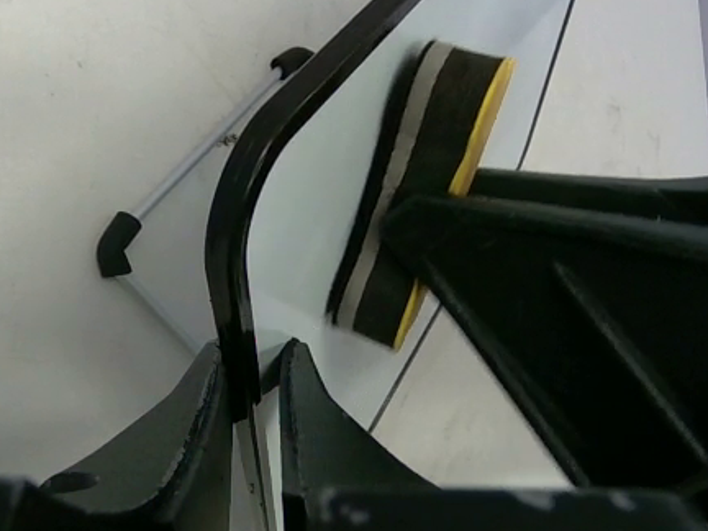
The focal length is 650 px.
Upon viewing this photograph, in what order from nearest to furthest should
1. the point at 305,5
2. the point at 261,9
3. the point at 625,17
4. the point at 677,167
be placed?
the point at 261,9
the point at 305,5
the point at 625,17
the point at 677,167

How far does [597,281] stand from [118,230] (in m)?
0.178

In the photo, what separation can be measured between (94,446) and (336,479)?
18.4 cm

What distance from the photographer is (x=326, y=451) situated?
0.084 m

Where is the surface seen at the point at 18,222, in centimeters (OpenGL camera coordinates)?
(-11.8, 1.6, -21.6)

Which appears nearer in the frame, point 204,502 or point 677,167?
point 204,502

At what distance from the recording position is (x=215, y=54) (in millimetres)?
289

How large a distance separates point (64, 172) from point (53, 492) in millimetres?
189

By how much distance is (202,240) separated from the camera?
0.893 ft

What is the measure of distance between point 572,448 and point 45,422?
0.172 meters

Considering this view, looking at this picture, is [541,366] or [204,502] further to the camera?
[541,366]

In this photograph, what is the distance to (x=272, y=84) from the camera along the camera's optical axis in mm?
312

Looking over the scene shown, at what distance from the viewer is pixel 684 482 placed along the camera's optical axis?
13.4cm

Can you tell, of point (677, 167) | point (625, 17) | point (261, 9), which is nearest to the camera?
point (261, 9)

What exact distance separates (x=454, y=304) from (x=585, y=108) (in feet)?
1.549

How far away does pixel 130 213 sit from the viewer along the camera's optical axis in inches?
9.77

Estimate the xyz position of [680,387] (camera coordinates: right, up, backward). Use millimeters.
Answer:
(65, -25, -135)

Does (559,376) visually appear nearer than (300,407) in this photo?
No

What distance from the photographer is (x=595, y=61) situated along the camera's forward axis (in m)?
0.590

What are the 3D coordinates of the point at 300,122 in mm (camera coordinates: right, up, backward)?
(-10, 25, -113)

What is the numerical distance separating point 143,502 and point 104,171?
20.7 cm

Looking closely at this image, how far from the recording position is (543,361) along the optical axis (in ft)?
0.465

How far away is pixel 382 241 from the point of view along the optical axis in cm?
14.7
